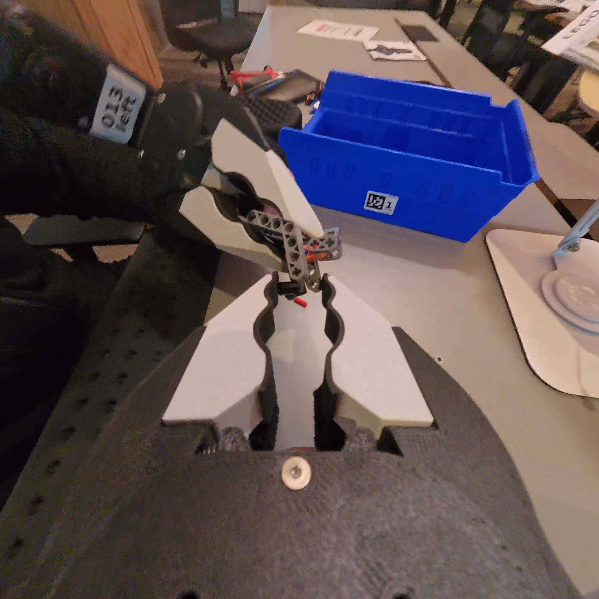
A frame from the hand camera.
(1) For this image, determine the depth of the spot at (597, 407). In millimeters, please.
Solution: About 235mm.
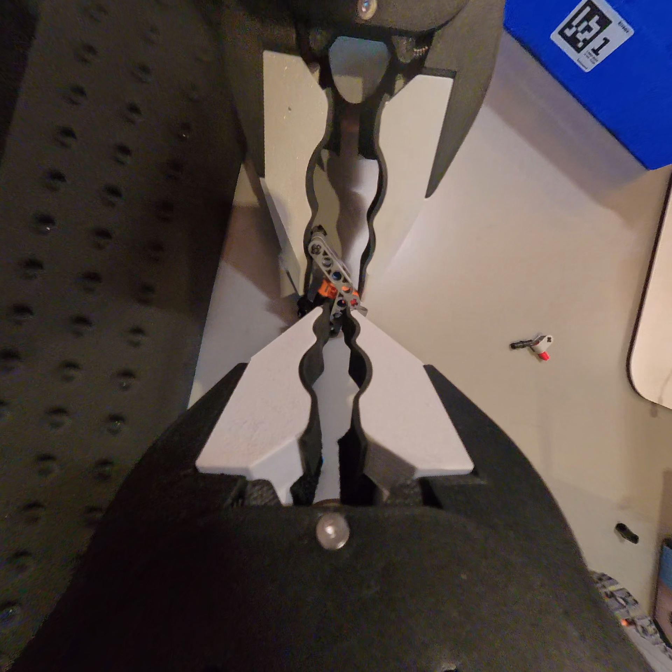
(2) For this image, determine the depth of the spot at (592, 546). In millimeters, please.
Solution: About 232mm.
